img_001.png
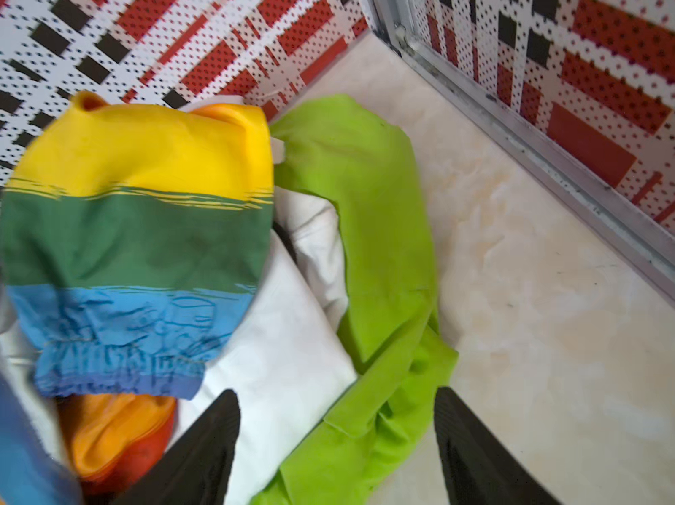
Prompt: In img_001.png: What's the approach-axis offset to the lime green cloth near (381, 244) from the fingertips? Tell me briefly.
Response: 10.1 centimetres along the approach axis.

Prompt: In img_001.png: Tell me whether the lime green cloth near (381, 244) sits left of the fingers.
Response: Nope

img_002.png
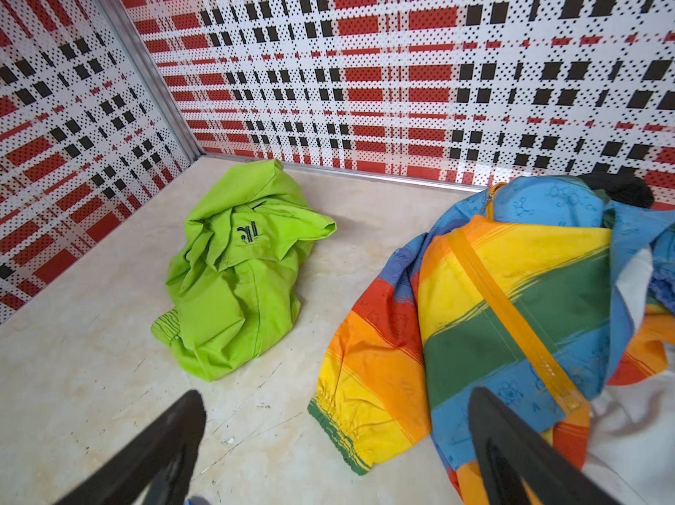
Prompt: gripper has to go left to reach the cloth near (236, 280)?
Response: Yep

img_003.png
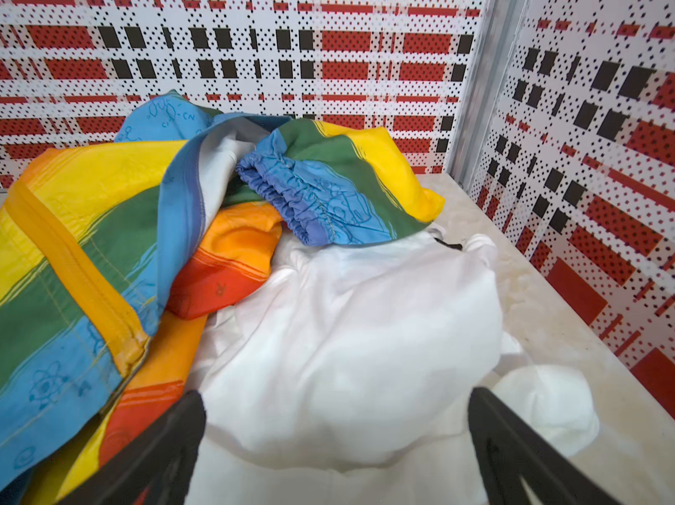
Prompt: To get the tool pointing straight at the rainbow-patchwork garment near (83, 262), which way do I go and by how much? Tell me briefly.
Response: Correction is 14.2 centimetres to the left and 0.8 centimetres up.

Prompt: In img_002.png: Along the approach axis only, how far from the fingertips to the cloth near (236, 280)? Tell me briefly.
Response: Approximately 24.2 centimetres.

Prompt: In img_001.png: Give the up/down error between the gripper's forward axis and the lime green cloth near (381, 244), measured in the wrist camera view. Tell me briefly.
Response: Around 0.7 centimetres up, I think.

